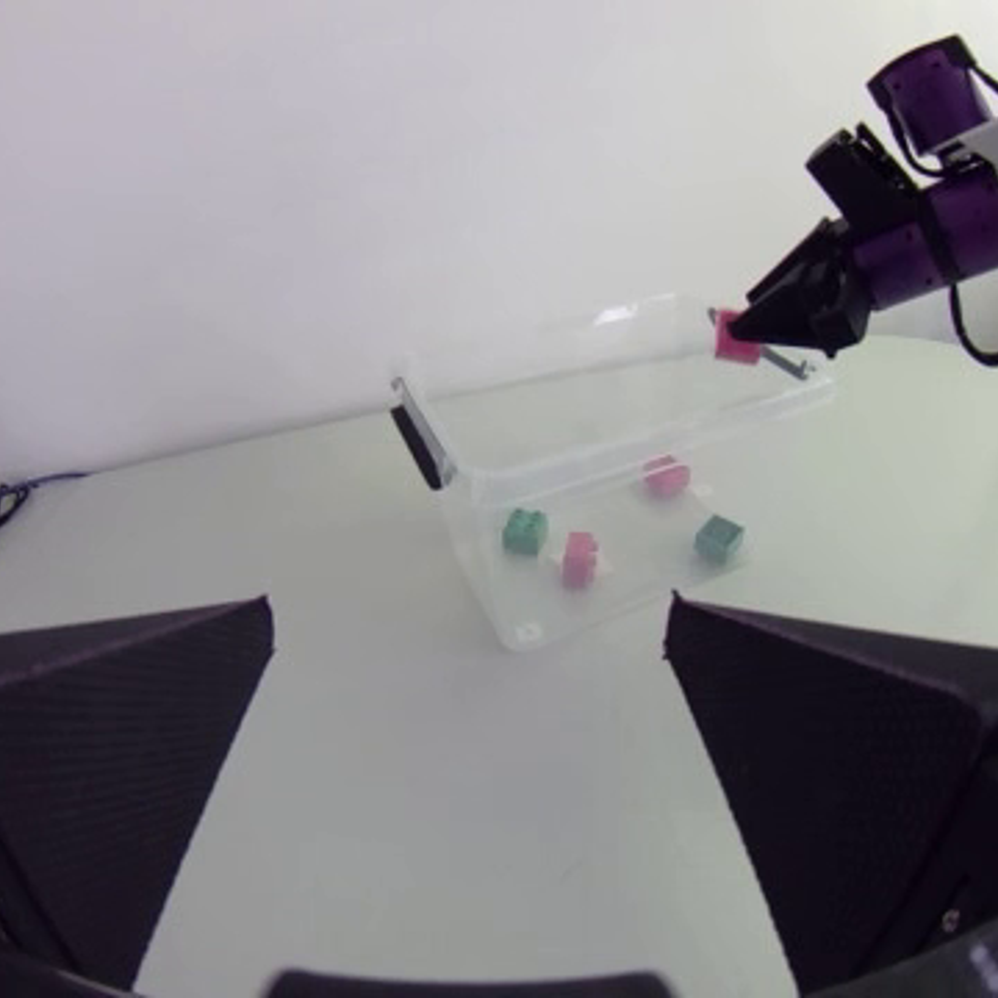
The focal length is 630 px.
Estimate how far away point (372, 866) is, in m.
0.309
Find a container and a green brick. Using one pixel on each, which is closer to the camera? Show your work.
Container: pixel (564, 417), depth ≈ 52.8 cm
Green brick: pixel (719, 539), depth ≈ 46.4 cm
Comparison: 46.4 < 52.8
Closer: green brick
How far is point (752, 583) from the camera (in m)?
0.466
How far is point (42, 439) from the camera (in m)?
0.680
